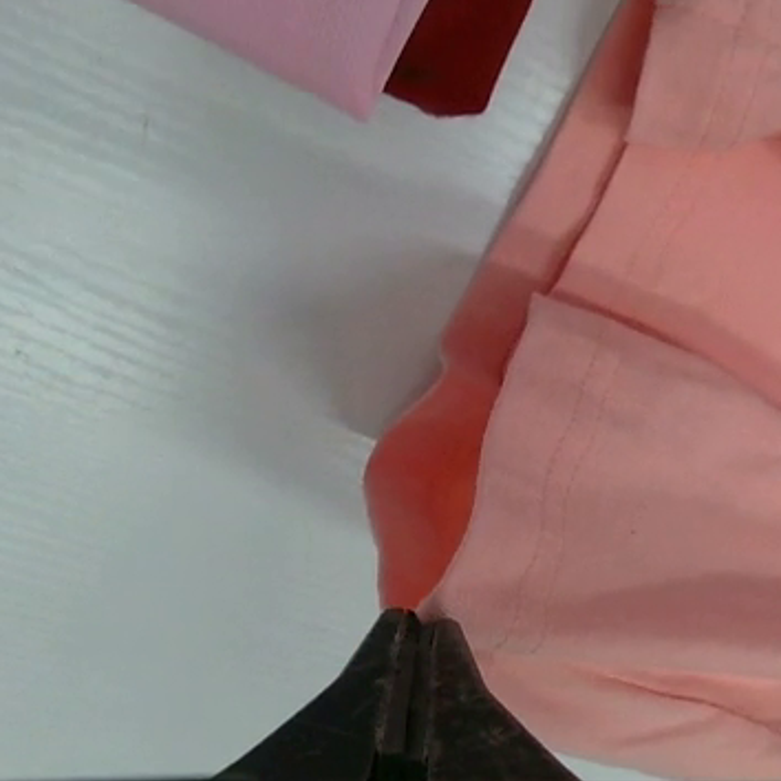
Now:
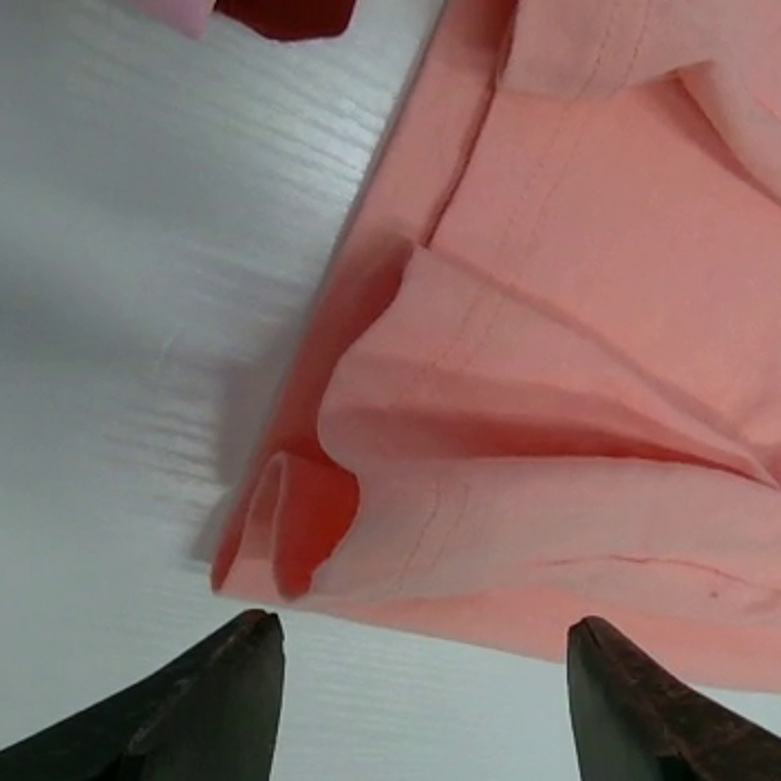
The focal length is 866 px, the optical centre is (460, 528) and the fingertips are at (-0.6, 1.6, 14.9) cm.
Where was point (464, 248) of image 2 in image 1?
[589, 283]
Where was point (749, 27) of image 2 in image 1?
out of view
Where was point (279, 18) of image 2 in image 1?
[437, 94]
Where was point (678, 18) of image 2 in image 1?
out of view
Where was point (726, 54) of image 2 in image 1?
out of view
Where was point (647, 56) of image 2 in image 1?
[756, 119]
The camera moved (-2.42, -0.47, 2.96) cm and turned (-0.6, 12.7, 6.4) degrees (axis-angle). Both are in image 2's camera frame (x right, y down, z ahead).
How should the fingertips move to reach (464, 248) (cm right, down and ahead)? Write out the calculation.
Match in image 1: (589, 283)
Lens distortion: small
With the camera's turn undone = (589, 283) rotated by (0.6, -12.7, -6.4) degrees = (368, 272)
Shift in x = 368 - 464 = -96 px
Pixels from centre = 368 - 460 = -92 px
Depth = (focal length * move right - pixels from centre * move ahead) / shift = (866 * (-2.42) - (-92) * 2.96) / (-96) = (-2095.72 - (-272.32)) / (-96) = -1823.4 / (-96) = 19.0 cm
Right of the camera = (x - centre x) * depth / focal length = (464 - 460) * 19.0 / 866 = 0.1 cm
Down from the camera = (y - centre y) * depth / focal length = (248 - 528) * 19.0 / 866 = -6.1 cm
From the fingertips = (right, down, depth) - fingertips = (0.1, -6.1, 19.0) - (-0.6, 1.6, 14.9) = (0.7, -7.7, 4.1) cm
Between the fingers? no
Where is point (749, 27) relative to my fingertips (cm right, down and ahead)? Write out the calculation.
Match in image 1: out of view, so can't triangulate
Depth by eye ~ 18.8 cm
Right of the camera = (x - centre x) * depth / focal length = (749 - 460) * 18.8 / 866 = 6.3 cm
Down from the camera = (y - centre y) * depth / focal length = (27 - 528) * 18.8 / 866 = -10.9 cm
From the fingertips = (right, down, depth) - fingertips = (6.3, -10.9, 18.8) - (-0.6, 1.6, 14.9) = (6.9, -12.5, 3.9) cm
Between the fingers? no
